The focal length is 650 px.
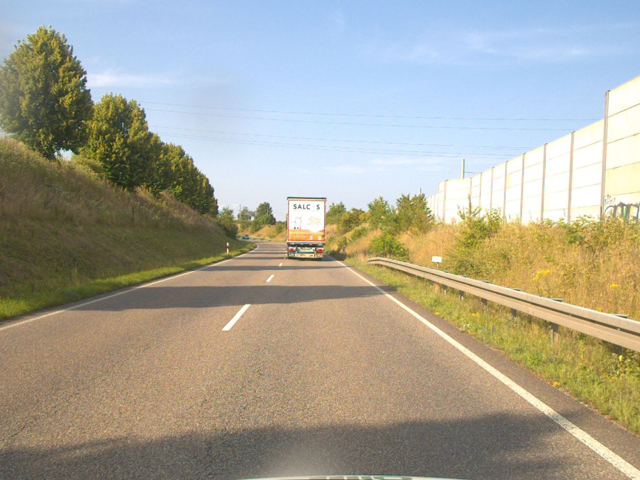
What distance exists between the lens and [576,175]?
1369 inches

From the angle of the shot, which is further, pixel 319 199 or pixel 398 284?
pixel 319 199

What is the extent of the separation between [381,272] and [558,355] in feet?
57.8

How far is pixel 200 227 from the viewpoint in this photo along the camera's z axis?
230 feet

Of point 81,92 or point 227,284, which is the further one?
point 81,92

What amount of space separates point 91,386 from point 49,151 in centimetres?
3523

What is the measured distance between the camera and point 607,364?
7.56m

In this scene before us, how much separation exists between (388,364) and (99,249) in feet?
74.9

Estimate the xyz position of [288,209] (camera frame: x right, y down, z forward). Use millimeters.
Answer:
(-2040, -1934, 42139)

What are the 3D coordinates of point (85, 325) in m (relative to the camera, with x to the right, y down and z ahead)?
(-3.98, 1.38, 10.98)

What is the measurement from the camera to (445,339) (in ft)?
32.6

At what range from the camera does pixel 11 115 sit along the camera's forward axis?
1464 inches

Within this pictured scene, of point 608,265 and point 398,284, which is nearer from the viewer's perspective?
point 608,265

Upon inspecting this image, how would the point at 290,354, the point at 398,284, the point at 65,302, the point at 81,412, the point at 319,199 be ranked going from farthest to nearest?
the point at 319,199, the point at 398,284, the point at 65,302, the point at 290,354, the point at 81,412

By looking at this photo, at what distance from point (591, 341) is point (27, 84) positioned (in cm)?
3621

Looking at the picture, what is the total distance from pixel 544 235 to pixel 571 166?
614 inches

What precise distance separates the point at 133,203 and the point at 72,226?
18.0 m

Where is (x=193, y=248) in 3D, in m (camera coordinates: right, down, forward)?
(-10.04, 0.64, 51.31)

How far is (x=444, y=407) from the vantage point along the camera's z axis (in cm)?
590

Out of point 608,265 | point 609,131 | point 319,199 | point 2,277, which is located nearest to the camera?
point 608,265

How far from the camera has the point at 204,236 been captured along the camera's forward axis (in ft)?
226

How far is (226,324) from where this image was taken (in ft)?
36.7

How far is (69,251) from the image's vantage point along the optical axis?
24650 millimetres
